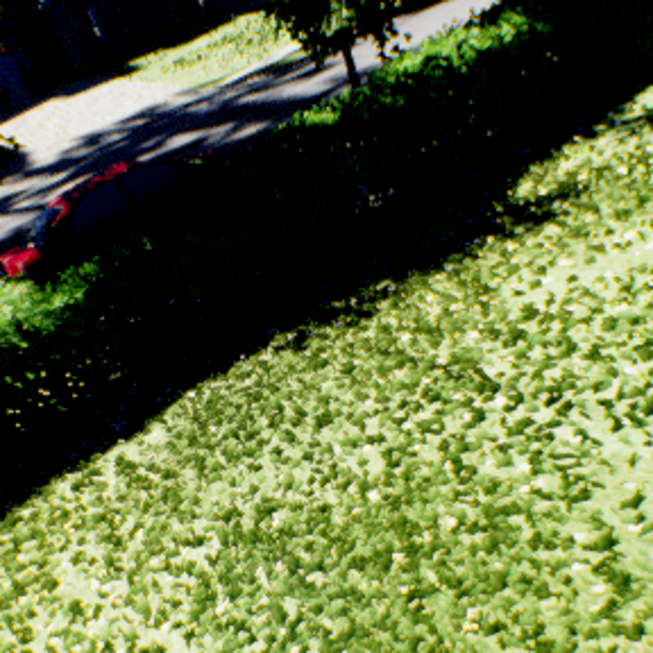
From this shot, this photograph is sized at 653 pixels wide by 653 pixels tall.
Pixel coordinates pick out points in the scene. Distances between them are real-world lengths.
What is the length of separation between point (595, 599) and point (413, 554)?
3.59ft

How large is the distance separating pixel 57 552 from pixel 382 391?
10.6 feet

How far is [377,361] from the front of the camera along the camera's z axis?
6978 mm

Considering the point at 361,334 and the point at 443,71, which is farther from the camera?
the point at 443,71

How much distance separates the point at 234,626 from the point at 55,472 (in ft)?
12.9

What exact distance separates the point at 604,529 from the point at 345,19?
1002cm

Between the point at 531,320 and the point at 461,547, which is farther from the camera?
the point at 531,320

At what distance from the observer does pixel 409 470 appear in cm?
521

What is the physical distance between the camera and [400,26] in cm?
2357

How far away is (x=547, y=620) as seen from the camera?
364cm

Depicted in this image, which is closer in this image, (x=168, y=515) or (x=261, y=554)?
(x=261, y=554)

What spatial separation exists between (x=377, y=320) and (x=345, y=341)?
1.62ft

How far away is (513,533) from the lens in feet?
13.7

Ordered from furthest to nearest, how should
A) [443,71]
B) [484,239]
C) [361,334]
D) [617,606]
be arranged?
[443,71], [484,239], [361,334], [617,606]

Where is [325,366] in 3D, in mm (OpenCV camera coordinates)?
(-47, 440, 7370)

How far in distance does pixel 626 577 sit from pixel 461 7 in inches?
846

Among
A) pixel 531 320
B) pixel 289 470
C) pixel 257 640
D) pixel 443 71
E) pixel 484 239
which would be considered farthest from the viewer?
pixel 443 71

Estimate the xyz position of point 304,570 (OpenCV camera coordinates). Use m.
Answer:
(-0.15, 1.61, 4.60)

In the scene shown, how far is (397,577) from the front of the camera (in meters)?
4.30

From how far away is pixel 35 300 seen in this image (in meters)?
7.70

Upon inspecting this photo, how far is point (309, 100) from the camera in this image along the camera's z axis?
63.3ft

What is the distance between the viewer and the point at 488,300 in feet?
23.1

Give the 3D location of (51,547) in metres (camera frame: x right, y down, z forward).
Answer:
(-2.48, 1.99, 6.06)
